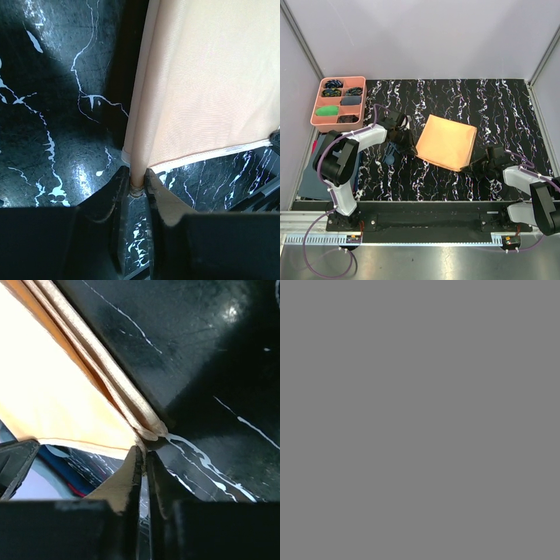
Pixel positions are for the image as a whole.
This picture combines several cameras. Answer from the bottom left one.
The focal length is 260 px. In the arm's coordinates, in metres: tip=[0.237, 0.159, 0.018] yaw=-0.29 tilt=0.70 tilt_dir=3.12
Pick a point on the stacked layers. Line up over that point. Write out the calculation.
Stacked layers: at (31, 372)
Where the gripper would land: (147, 452)
Gap right in the image ≈ -0.099 m
Gap up in the image ≈ 0.001 m
Image right, in the arm's axes = (cos(yaw), sin(yaw)) = (cos(-0.29), sin(-0.29)) = (0.958, -0.286)
Image up, in the arm's axes = (-sin(yaw), cos(yaw)) = (0.286, 0.958)
Move = gap right × image right + gap up × image up = -0.099 × (0.958, -0.286) + 0.001 × (0.286, 0.958) = (-0.095, 0.029) m
Goal = tip + move = (0.237, 0.159) + (-0.095, 0.029) = (0.142, 0.188) m
Length of the move = √((-0.095)² + 0.029²) = 0.099 m
Lined up before moving (within 0.02 m)? 0.099 ≥ 0.02, so no
